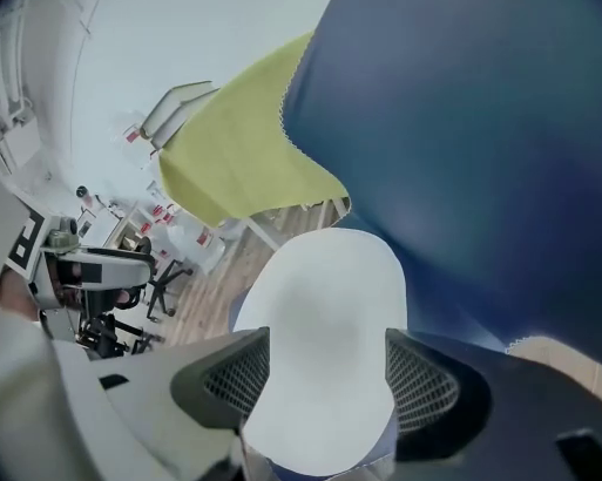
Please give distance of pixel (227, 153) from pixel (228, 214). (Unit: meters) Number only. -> 0.28
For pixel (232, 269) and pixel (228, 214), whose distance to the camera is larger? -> pixel (232, 269)
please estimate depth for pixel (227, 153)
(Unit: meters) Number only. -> 0.41
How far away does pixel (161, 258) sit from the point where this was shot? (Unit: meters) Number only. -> 1.84
